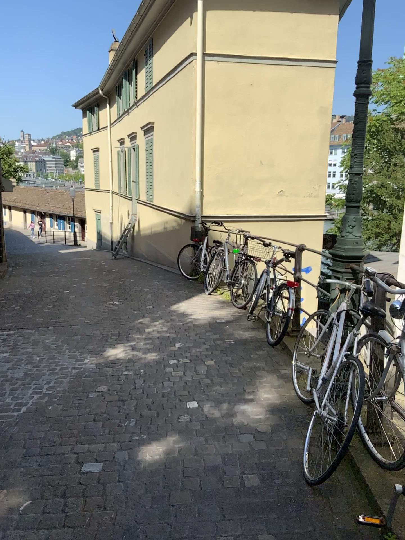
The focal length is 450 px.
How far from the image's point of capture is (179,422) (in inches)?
116

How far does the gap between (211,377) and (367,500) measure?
5.72ft

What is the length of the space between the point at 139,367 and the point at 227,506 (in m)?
2.01

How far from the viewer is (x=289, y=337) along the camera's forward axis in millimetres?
4773

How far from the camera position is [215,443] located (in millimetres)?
2674

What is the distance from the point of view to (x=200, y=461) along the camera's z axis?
248 centimetres

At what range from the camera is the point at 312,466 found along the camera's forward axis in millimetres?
2350

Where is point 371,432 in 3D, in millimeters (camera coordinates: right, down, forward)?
(965, 943, 2600)

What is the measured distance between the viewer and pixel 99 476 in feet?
7.78

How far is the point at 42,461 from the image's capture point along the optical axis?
2.52m

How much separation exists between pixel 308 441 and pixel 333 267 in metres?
1.24

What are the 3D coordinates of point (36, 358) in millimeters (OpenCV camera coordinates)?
(-1589, 855, 4289)

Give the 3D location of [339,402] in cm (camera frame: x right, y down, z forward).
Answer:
(71, 70, 236)

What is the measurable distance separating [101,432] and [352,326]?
5.52ft

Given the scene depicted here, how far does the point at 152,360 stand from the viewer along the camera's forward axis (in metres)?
4.16

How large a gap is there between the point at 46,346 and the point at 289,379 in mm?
2520

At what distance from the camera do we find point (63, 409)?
318 cm
